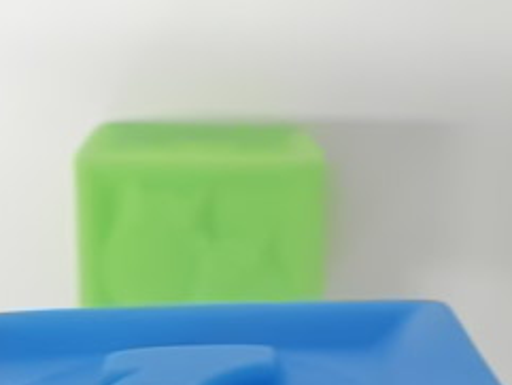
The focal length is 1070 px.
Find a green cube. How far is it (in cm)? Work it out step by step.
Pixel: (192, 211)
Opposite edges: (79, 214), (323, 214)
Span in the image = 323 - 79 = 244 px
Physical span: about 5.3 cm
Distance = focal length * physical span / span in the image = 1070 * 5.3 / 244 = 23.2 cm
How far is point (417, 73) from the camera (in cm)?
27.5
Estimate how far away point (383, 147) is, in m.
0.280
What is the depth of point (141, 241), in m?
0.235
